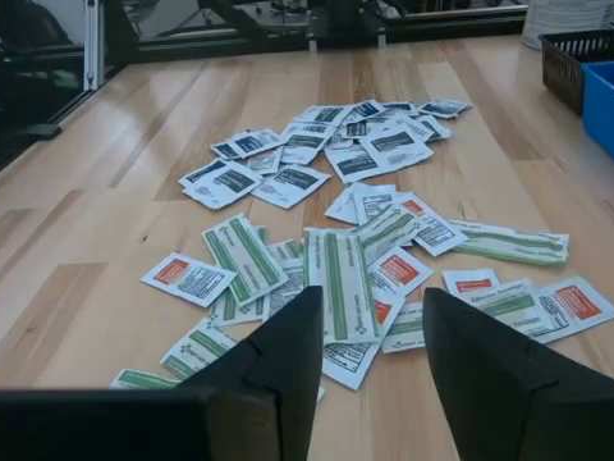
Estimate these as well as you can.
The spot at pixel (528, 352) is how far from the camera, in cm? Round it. It's 7 cm away.
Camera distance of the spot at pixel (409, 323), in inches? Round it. That's 9 in.
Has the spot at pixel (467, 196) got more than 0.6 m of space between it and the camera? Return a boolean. false
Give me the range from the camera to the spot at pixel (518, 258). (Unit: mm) The spot at pixel (518, 258) sits about 259 mm away.
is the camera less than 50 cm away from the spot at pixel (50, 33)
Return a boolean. false
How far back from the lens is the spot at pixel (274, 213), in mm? Maybe 329 mm.
